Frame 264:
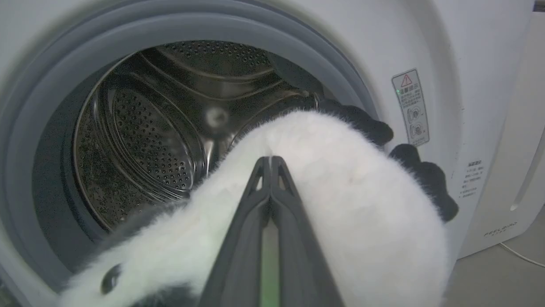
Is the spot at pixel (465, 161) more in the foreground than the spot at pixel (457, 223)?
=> Yes.
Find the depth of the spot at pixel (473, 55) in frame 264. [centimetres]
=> 17.5 cm.
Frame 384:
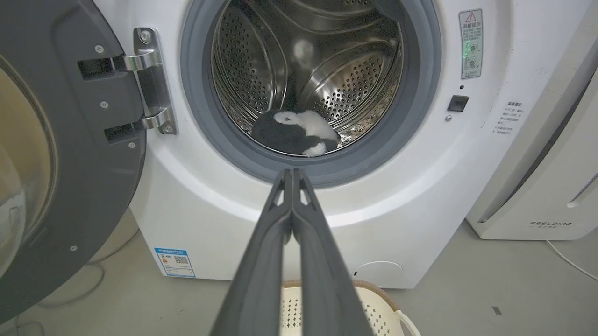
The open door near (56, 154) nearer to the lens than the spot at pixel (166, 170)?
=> Yes.
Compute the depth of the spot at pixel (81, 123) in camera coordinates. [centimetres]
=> 23.9 cm.
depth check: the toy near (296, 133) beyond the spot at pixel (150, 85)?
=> Yes.
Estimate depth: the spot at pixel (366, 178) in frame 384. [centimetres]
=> 38.7 cm.
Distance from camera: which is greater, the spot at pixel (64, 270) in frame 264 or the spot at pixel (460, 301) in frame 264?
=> The spot at pixel (460, 301) in frame 264.
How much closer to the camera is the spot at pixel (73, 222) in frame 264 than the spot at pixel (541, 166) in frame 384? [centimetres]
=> 32.8 cm.
